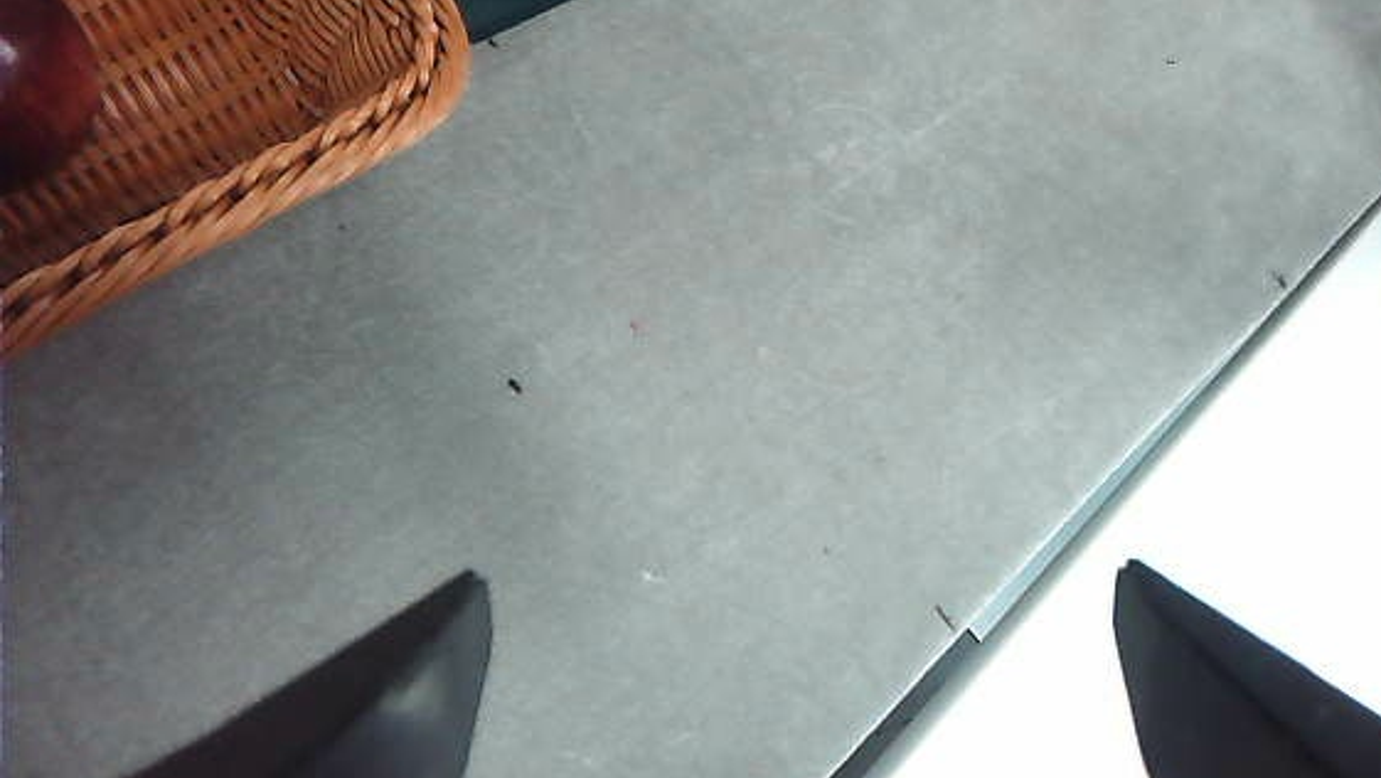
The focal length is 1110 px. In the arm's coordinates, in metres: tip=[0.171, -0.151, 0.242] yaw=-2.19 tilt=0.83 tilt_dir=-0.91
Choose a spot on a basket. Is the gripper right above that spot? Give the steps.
Basket: at (274, 55)
Going straight down, the gripper lands at: (579, 749)
Error right in the picture ≈ -0.111 m
Error up in the picture ≈ 0.199 m
Picture right, in the arm's axes = (cos(yaw), sin(yaw)) = (cos(-2.19), sin(-2.19)) = (-0.580, -0.814)
Picture up, in the arm's axes = (-sin(yaw), cos(yaw)) = (0.814, -0.580)
Move = error right × picture right + error up × picture up = -0.111 × (-0.580, -0.814) + 0.199 × (0.814, -0.580) = (0.226, -0.025) m
Target = tip + move = (0.171, -0.151) + (0.226, -0.025) = (0.397, -0.176) m
Distance to move = √(0.226² + (-0.025)²) = 0.227 m
Lined up (within 0.02 m)? 0.227 ≥ 0.02, so no
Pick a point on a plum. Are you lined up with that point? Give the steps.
Plum: at (28, 72)
Going straight down, the gripper lands at: (579, 749)
Error right in the picture ≈ -0.151 m
Error up in the picture ≈ 0.147 m
Picture right, in the arm's axes = (cos(yaw), sin(yaw)) = (cos(-2.19), sin(-2.19)) = (-0.580, -0.814)
Picture up, in the arm's axes = (-sin(yaw), cos(yaw)) = (0.814, -0.580)
Move = error right × picture right + error up × picture up = -0.151 × (-0.580, -0.814) + 0.147 × (0.814, -0.580) = (0.207, 0.038) m
Target = tip + move = (0.171, -0.151) + (0.207, 0.038) = (0.378, -0.113) m
Distance to move = √(0.207² + 0.038²) = 0.210 m
Lined up (within 0.02 m)? 0.210 ≥ 0.02, so no
